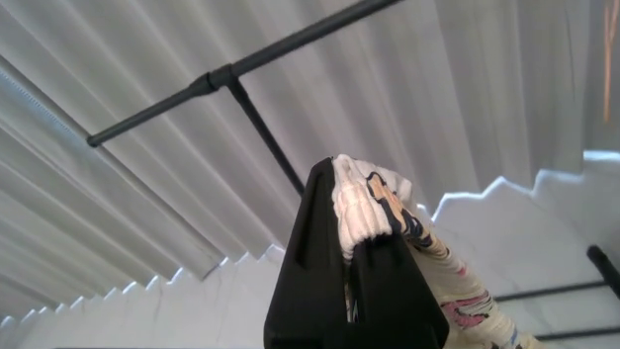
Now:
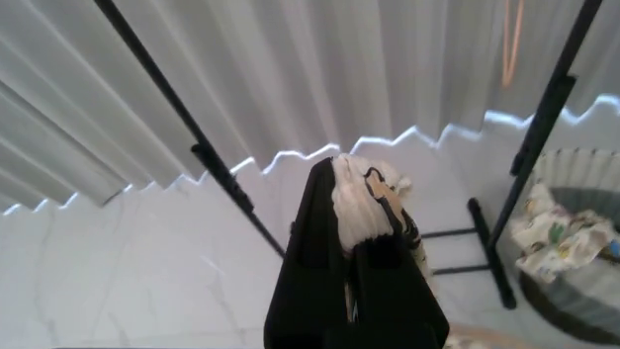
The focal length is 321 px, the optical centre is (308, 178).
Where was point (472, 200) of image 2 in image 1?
[592, 248]
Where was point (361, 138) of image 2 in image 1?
[446, 195]
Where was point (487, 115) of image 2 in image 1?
[586, 154]
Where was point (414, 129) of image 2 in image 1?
[503, 178]
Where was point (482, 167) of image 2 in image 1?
[594, 211]
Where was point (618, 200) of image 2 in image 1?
out of view
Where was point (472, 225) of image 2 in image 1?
[600, 277]
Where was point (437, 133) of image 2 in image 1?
[530, 180]
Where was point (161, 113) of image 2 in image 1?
[255, 189]
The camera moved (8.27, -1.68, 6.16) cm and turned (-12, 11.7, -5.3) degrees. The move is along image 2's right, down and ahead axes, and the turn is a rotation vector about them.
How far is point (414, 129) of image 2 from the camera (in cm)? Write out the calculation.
Match in image 1: (503, 178)
Lens distortion: small
Without the rotation = (503, 178) rotated by (12, -11.7, 5.3) degrees = (427, 127)
Shift in x = 427 - 414 = 13 px
Pixels from centre = 427 - 308 = 119 px
Depth = (focal length * move right - pixels from centre * move ahead) / shift = (321 * 8.27 - 119 * 6.16) / 13 = (2654.67 - 733.04) / 13 = 1921.63 / 13 = 147.8 cm
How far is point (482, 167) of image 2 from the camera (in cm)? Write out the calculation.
Match in image 1: (594, 211)
Lens distortion: small
Without the rotation = (594, 211) rotated by (12, -11.7, 5.3) degrees = (491, 163)
Shift in x = 491 - 482 = 9 px, too small to triangulate
Depth ≈ 132.8 cm
